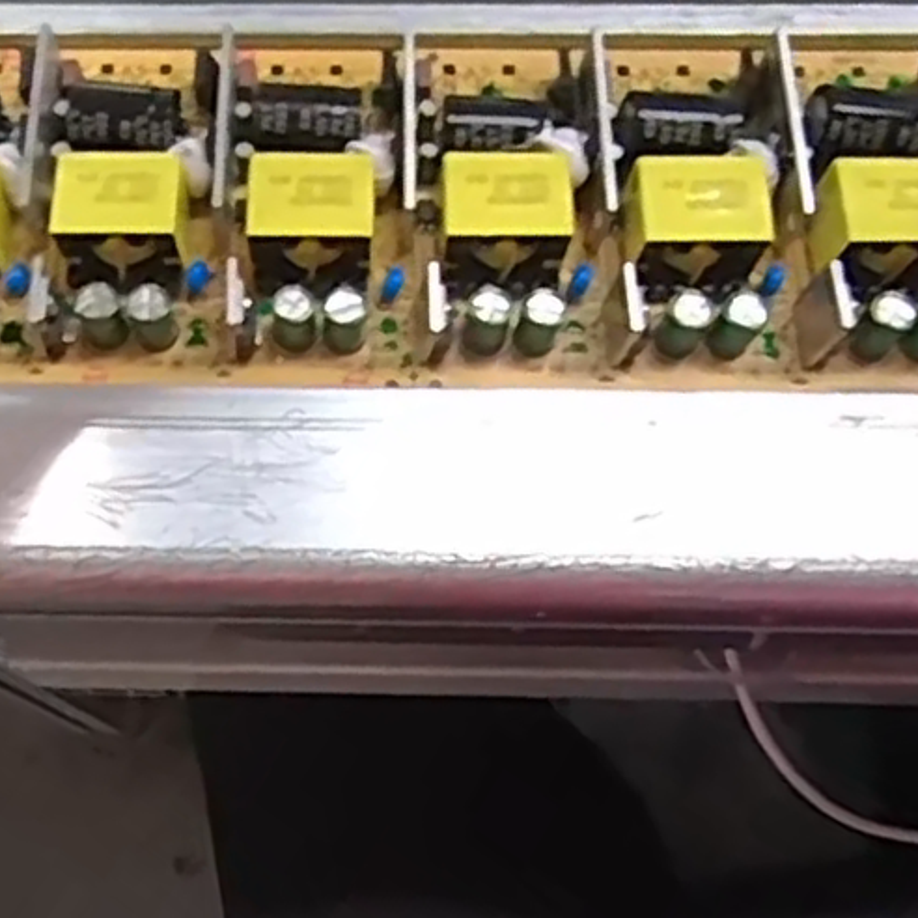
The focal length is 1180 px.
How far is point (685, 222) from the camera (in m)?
0.265
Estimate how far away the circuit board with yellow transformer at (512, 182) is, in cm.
27.8
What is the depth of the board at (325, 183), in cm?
28.0
